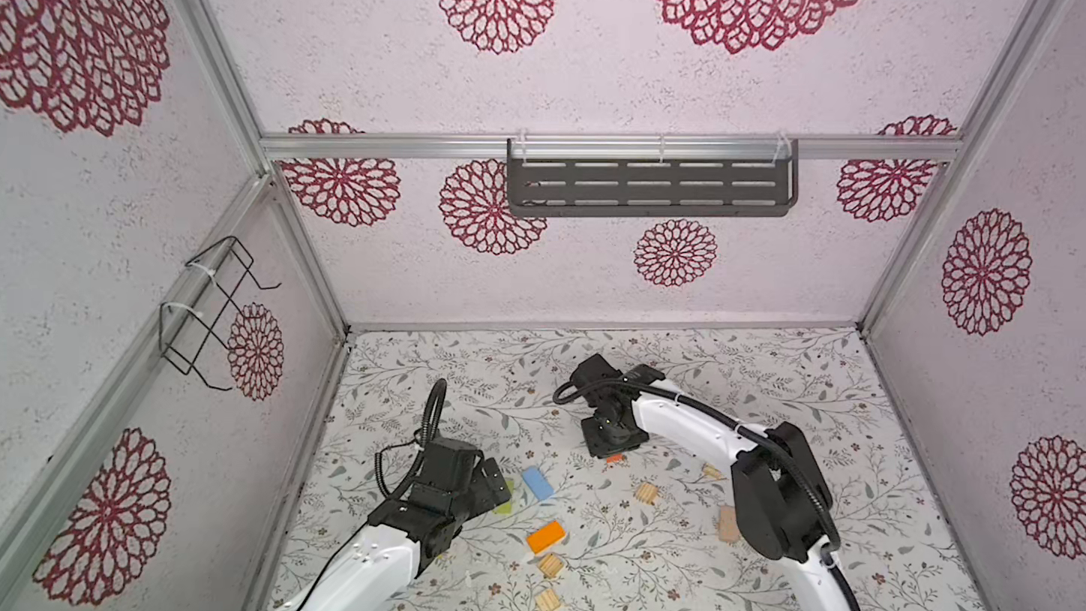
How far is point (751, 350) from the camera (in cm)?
120.7
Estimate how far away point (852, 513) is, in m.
0.954
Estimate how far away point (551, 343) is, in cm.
121.3
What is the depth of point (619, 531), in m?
0.935
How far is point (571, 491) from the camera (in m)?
0.987
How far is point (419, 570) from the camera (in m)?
0.612
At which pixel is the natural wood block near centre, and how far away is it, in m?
(550, 565), 0.884 m
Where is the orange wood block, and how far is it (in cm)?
(539, 540), 92.6 cm
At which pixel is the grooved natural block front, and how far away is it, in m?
(547, 600), 0.851 m
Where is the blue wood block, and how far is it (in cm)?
(540, 485), 98.3 cm
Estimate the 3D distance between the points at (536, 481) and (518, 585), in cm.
18.3
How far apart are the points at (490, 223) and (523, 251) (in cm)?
9.0
